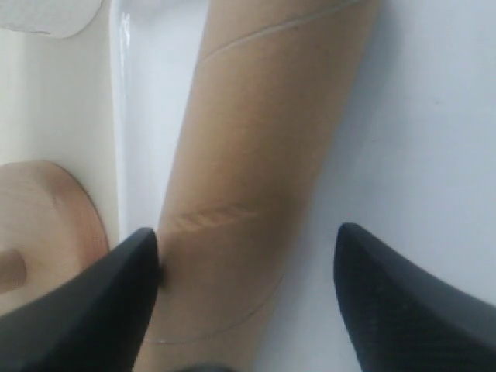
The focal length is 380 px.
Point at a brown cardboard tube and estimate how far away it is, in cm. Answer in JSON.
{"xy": [280, 60], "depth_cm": 10.0}
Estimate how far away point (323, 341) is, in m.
0.155
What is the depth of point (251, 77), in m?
0.102
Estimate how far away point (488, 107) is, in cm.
11.8
